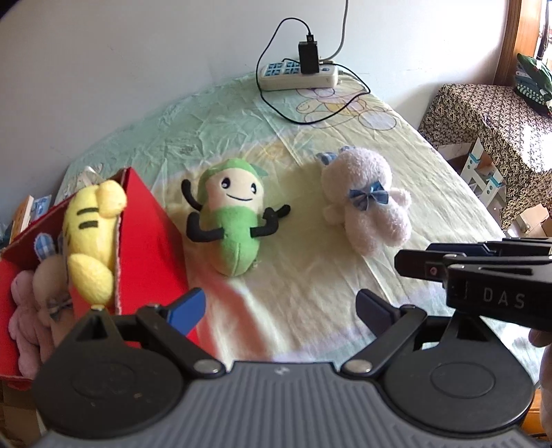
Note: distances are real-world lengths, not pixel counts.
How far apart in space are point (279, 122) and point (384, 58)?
499 mm

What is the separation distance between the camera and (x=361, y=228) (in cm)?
25.0

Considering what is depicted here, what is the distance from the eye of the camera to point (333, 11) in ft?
1.534

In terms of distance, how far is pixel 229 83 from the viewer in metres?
0.546

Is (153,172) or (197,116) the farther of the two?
(197,116)

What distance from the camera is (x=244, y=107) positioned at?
18.56 inches

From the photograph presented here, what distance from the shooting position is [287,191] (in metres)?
0.334

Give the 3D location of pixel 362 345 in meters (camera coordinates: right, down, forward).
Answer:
(0.075, 0.111, 0.220)

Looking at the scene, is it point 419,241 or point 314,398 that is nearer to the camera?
point 314,398

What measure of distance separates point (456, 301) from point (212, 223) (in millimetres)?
218

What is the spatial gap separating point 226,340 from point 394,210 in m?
0.218

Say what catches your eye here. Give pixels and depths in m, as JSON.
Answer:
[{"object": "yellow tiger plush", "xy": [91, 238], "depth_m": 0.151}, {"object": "red box", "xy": [145, 241], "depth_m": 0.208}]

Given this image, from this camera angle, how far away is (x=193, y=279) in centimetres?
28.4

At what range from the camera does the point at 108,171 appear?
441 mm

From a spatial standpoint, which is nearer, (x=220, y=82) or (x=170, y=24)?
(x=170, y=24)

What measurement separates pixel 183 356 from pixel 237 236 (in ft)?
0.617

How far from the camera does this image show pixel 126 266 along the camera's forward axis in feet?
0.528

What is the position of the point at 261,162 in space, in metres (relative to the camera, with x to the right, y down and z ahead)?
(-0.034, -0.099, 0.372)
